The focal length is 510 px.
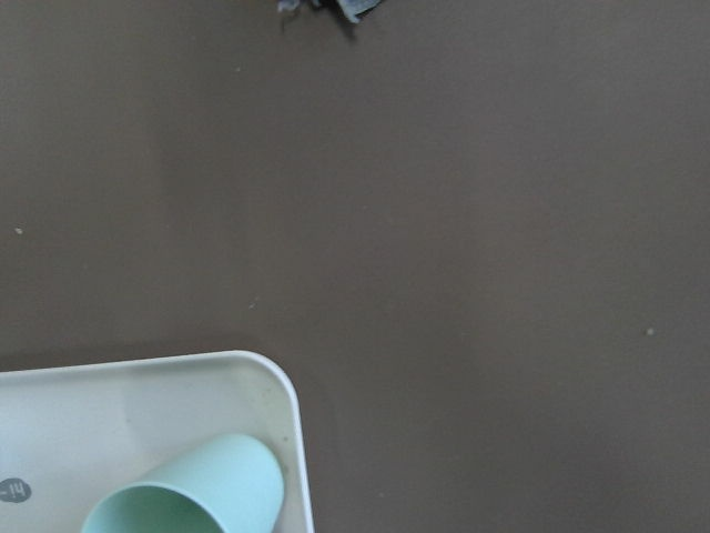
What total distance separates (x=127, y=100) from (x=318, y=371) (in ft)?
0.626

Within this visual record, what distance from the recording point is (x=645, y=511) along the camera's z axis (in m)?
0.254

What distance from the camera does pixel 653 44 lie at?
0.790ft

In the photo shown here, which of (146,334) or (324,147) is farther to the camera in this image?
(146,334)

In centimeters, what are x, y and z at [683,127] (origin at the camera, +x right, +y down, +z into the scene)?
(15.4, -6.5, 24.0)

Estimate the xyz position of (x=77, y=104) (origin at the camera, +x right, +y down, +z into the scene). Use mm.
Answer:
(-165, -95, 303)

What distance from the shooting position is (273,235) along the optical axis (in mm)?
284

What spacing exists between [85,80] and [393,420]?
0.865 feet

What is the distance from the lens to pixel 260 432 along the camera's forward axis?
0.292 meters

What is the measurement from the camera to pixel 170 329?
0.983 ft

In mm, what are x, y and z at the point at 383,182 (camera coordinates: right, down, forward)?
(14, -43, 270)

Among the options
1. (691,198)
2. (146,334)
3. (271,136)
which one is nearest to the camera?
(691,198)

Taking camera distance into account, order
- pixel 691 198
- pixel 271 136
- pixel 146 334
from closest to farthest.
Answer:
1. pixel 691 198
2. pixel 271 136
3. pixel 146 334

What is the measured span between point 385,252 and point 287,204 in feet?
0.196

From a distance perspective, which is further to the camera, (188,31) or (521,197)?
(188,31)

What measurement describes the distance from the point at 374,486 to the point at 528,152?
0.195 meters

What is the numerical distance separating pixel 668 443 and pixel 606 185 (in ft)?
0.426

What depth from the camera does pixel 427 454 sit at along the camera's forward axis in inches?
10.81

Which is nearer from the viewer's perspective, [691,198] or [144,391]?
[691,198]

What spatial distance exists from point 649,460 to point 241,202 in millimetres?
249

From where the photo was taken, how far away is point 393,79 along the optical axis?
0.871 ft

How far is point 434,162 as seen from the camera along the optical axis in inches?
10.39

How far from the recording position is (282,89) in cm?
27.8
